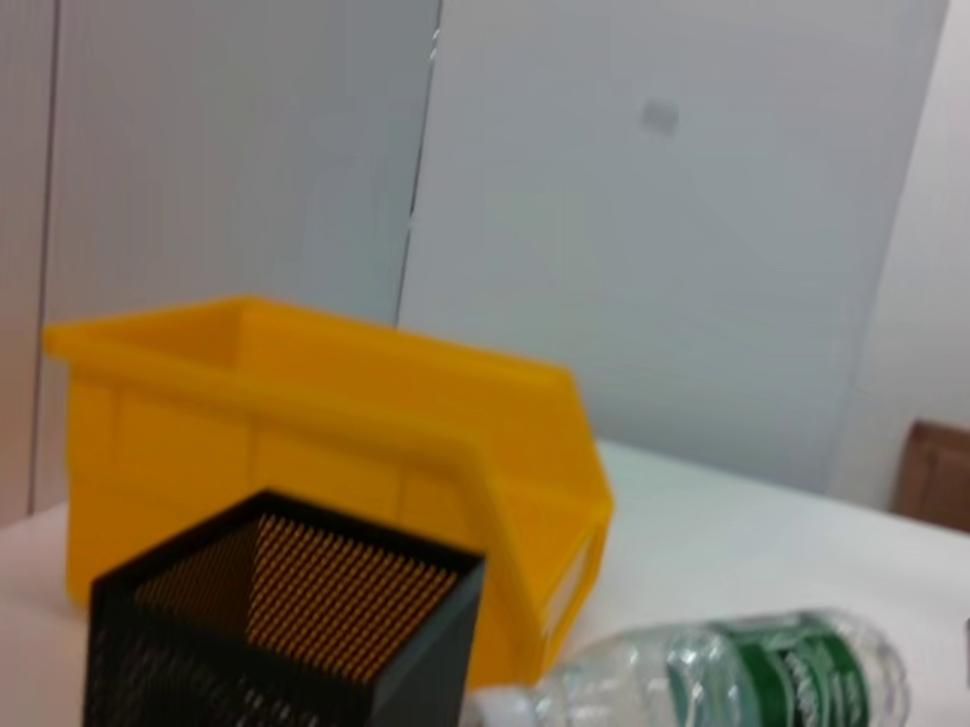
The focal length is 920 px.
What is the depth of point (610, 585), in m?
0.51
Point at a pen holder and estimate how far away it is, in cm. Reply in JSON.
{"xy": [288, 612], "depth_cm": 28.2}
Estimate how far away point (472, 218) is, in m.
0.82
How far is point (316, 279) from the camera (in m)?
0.69
